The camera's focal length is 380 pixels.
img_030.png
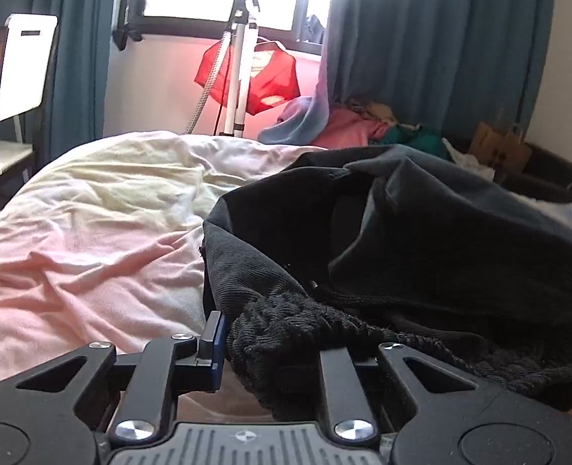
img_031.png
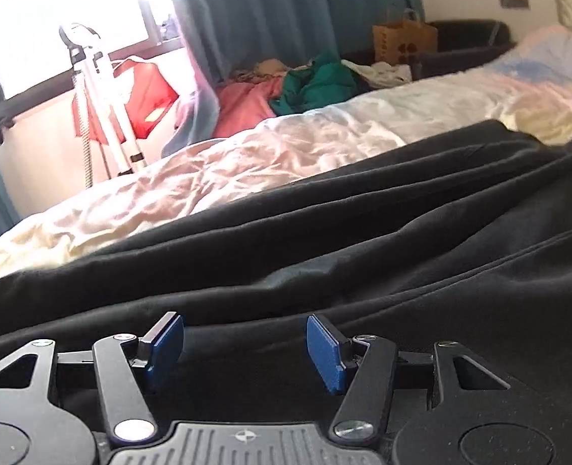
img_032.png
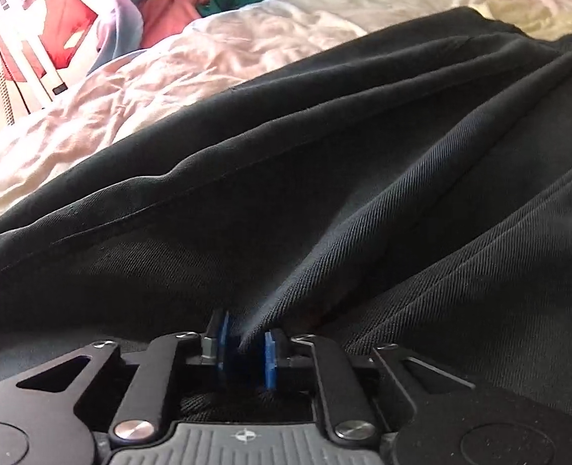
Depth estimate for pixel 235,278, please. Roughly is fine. Pixel 235,278 sits about 0.2 m away.
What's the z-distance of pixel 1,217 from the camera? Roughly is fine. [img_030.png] It's 0.4 m away.
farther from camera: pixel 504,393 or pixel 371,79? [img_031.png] Probably pixel 371,79.
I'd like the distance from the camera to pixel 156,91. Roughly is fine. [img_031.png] The depth is 1.2 m.
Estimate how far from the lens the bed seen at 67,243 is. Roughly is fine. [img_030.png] Close to 0.3 m.
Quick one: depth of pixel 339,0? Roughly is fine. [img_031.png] Around 1.6 m.
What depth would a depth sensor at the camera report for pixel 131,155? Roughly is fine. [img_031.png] About 1.3 m.
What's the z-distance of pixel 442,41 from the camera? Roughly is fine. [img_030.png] 1.6 m, roughly.
